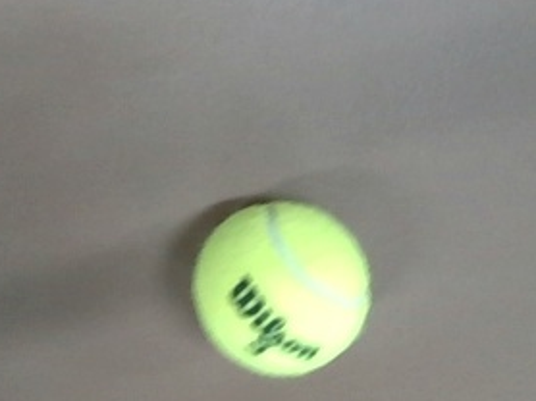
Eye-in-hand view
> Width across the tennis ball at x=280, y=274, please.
66 mm
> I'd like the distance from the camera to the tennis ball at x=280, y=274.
268 mm
